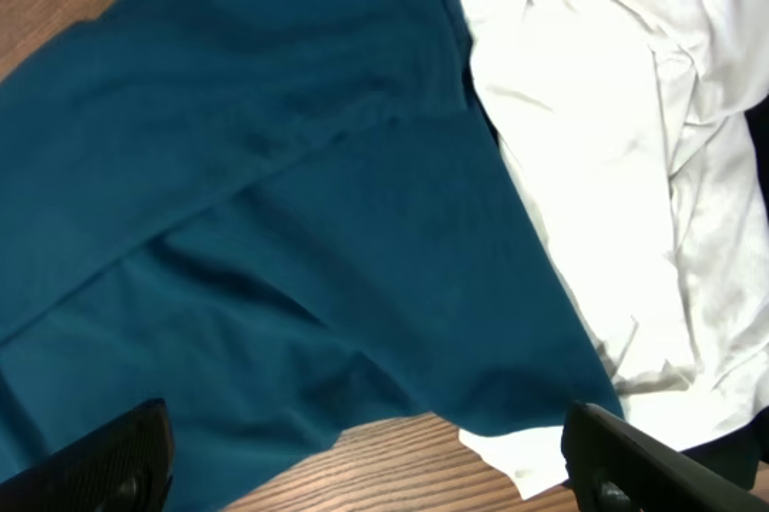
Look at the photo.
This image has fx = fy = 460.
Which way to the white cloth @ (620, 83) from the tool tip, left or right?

Right

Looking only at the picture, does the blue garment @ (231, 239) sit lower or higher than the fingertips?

Higher

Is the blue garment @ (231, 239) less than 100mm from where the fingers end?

No

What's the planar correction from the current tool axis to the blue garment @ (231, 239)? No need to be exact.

97mm to the left / 45mm down

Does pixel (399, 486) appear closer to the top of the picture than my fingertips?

No

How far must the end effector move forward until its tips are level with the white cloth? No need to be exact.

166mm

